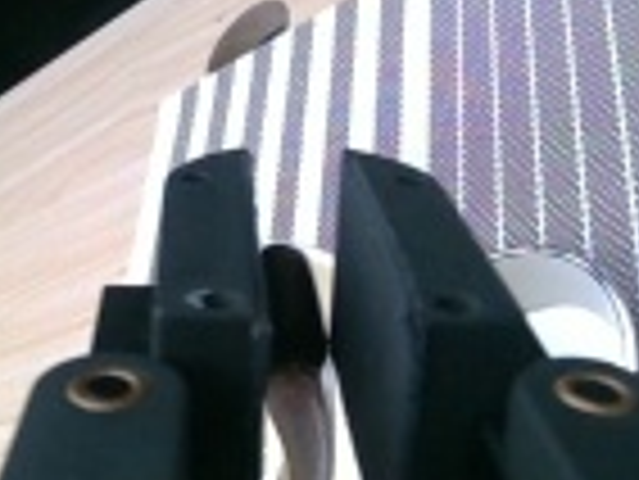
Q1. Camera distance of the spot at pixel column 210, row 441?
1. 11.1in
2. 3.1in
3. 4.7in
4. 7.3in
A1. 2

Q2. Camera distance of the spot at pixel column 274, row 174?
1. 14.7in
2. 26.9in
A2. 1

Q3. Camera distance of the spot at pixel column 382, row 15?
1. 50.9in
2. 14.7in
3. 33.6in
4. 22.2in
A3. 2

